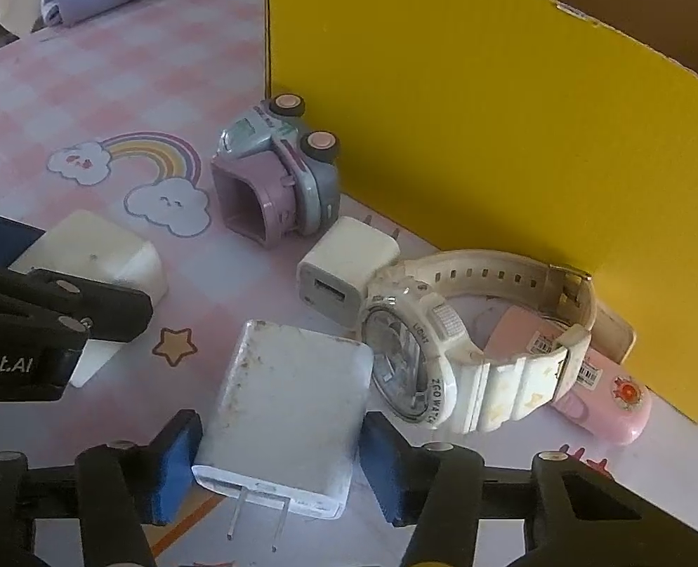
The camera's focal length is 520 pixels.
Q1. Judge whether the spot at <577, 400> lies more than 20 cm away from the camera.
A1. Nope.

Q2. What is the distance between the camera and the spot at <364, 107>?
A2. 19.5 cm.

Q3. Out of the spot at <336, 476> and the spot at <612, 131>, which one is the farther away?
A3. The spot at <612, 131>.

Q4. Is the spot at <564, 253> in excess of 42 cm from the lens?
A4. Nope.

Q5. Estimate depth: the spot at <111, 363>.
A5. 17.1 cm.

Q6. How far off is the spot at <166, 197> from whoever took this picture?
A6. 22.5 cm.

